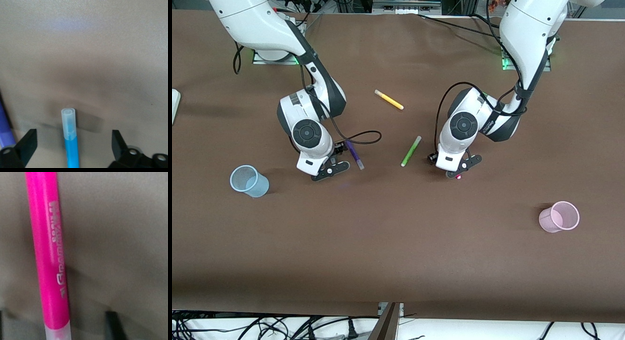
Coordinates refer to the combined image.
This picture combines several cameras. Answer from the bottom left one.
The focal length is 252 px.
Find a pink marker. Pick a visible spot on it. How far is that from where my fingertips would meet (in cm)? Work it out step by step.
Where the fingertips would meet: at (53, 323), depth ≈ 16.4 cm
Pink marker: at (49, 264), depth ≈ 12.9 cm
Ahead = object depth − fingertip depth = 12.9 − 16.4 = -3.5 cm
Right of the fingertips ≈ 0.0 cm
Down from the fingertips ≈ -4.3 cm
Straight-line distance = √(ahead² + right² + down²) = √((-3.5)² + 0.0² + (-4.3)²) = 5.5 cm
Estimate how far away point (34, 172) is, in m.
0.119
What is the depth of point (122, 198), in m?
0.129
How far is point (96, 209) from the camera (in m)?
0.131
